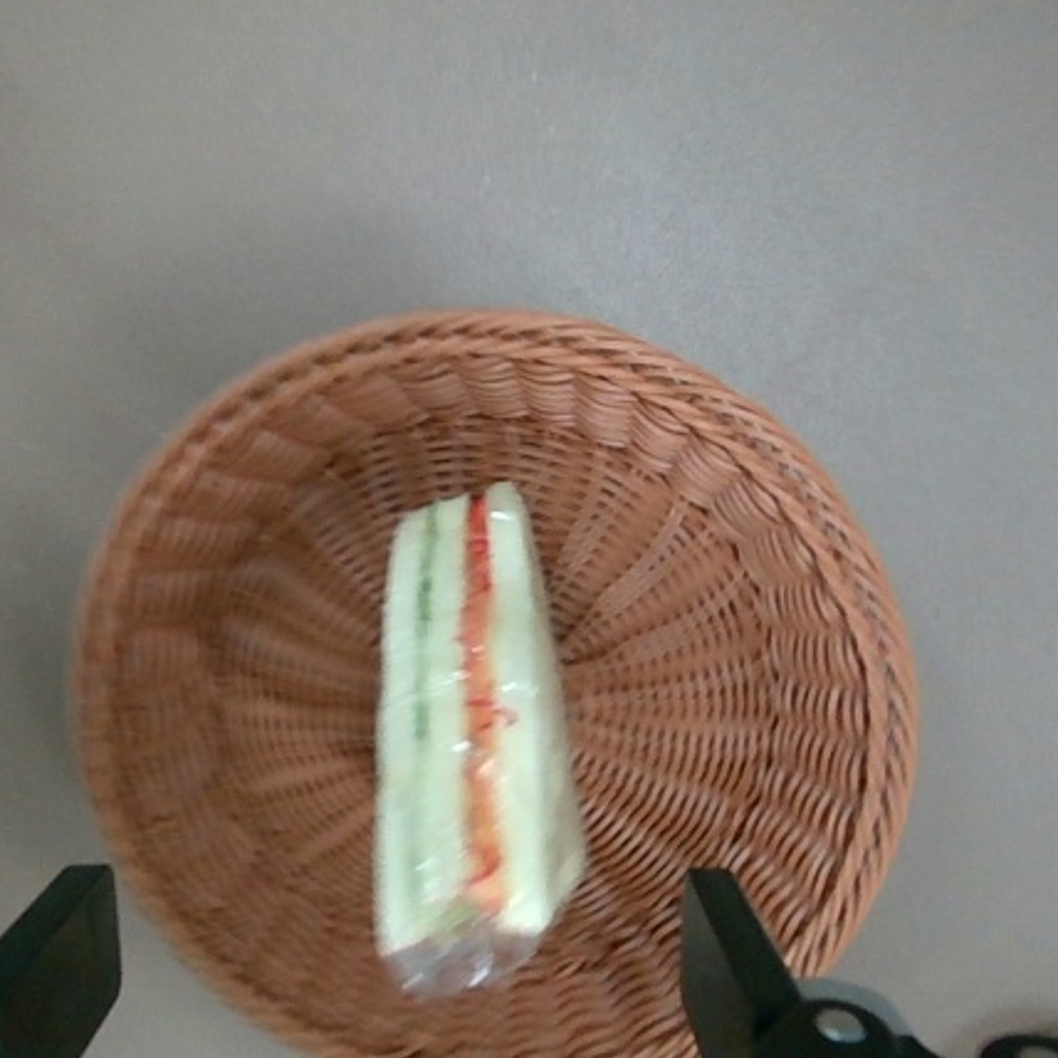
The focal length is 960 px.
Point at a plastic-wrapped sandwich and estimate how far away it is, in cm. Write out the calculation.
Position in the image: (473, 732)
Opposite edges: (479, 493), (479, 985)
Span in pixels = 985 - 493 = 492 px
True span ≈ 15.4 cm
Distance from the camera = focal length * true span / span in pixels = 960 * 15.4 / 492 = 30.0 cm
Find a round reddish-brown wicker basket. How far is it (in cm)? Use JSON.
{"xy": [745, 609], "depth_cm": 34.9}
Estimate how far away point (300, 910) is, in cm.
38.8
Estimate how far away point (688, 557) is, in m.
0.345
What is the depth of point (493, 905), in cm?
26.1
